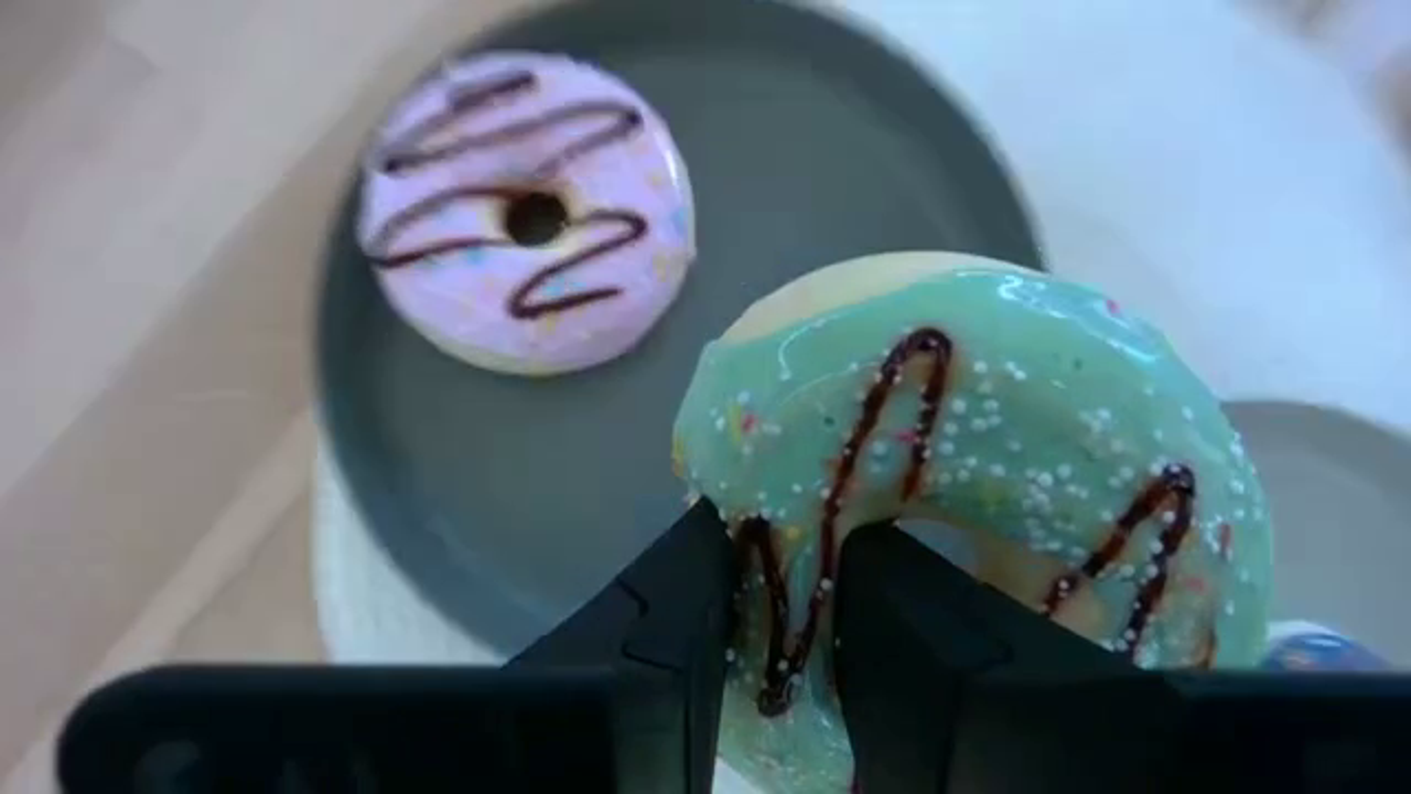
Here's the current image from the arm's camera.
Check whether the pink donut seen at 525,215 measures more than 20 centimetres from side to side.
no
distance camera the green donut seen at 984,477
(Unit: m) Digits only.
0.080
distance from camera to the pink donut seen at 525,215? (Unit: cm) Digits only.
17.9
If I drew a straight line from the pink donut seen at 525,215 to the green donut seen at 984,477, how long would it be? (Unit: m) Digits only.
0.137
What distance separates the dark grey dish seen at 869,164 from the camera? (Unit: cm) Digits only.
21.0
